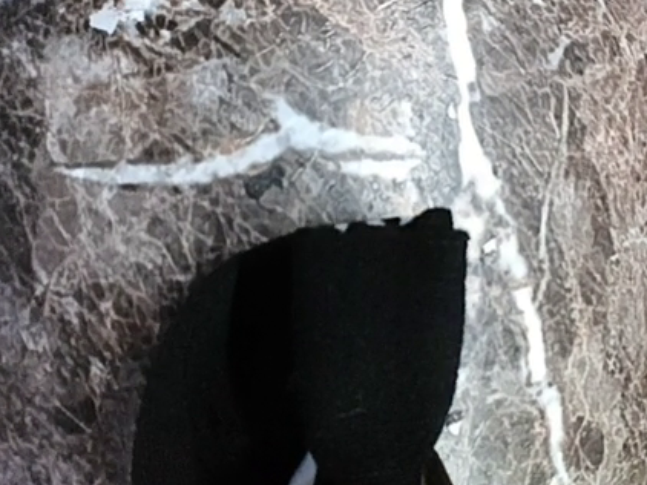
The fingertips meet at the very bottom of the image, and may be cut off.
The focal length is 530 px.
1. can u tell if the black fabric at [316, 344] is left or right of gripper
Left, no doubt.
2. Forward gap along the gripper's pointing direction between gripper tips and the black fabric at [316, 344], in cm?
0.8 centimetres in the pointing direction.
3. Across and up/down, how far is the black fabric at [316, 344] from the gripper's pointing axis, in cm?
Go 1.2 centimetres to the left and 2.7 centimetres up.
